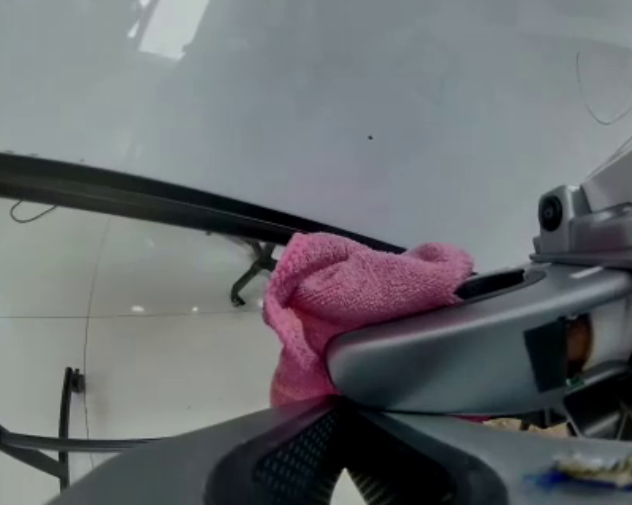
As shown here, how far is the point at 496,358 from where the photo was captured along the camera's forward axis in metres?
0.072

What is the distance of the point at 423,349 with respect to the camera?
0.267 feet

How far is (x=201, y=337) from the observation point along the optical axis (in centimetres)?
88.9

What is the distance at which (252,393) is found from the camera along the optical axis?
78.6 cm

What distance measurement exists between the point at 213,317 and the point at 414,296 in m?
1.046

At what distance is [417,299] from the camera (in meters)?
0.093

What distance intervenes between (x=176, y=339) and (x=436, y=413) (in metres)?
0.986

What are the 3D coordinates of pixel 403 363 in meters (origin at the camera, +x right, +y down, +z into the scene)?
(0.033, 0.044, 0.084)

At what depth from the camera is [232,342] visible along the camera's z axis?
92.9 centimetres

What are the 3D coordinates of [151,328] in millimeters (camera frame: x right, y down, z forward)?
(-630, 264, 826)

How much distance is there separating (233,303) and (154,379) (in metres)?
0.459

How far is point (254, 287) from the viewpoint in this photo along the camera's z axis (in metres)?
1.201

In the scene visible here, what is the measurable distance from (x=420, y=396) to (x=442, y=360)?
0.062ft

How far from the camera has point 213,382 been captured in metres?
0.765

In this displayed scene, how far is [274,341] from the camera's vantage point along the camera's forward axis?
1.017m

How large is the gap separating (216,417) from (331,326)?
82.0cm

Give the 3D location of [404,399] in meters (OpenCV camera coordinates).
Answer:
(0.035, 0.061, 0.083)
